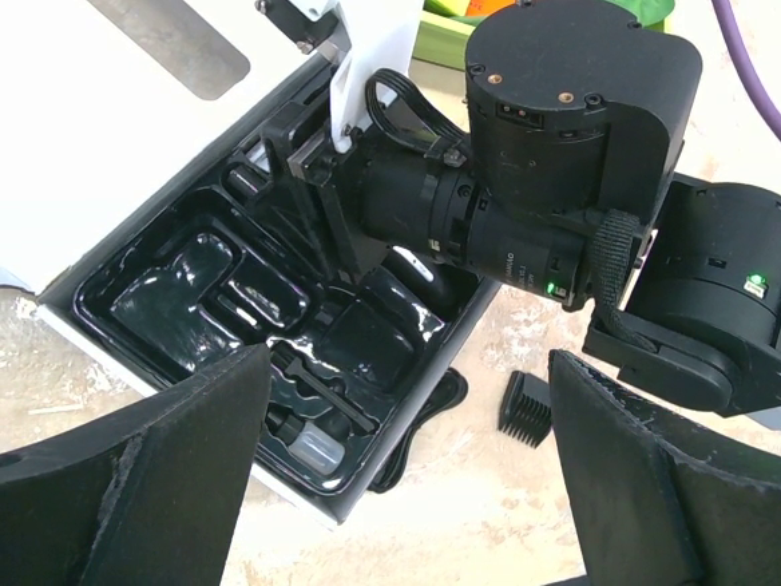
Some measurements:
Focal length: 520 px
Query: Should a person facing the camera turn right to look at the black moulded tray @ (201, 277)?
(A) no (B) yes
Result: B
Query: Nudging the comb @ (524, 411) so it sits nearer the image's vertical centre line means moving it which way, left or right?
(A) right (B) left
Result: B
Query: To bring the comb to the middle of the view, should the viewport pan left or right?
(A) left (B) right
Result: B
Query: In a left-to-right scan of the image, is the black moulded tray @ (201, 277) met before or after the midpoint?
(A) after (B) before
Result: B
